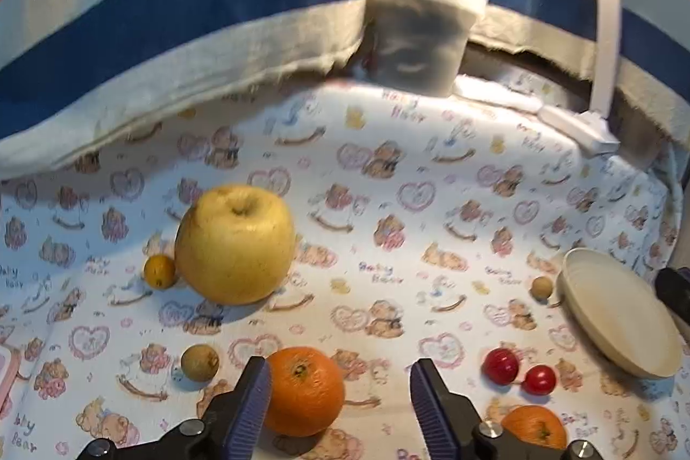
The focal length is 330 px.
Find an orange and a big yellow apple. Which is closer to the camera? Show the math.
Orange: pixel (303, 391), depth ~ 15.6 cm
Big yellow apple: pixel (234, 243), depth ~ 19.8 cm
Compare the depths: 15.6 < 19.8
Closer to the camera: orange
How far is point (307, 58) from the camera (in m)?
0.186
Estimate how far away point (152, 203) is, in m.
0.259
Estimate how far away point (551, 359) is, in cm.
23.0
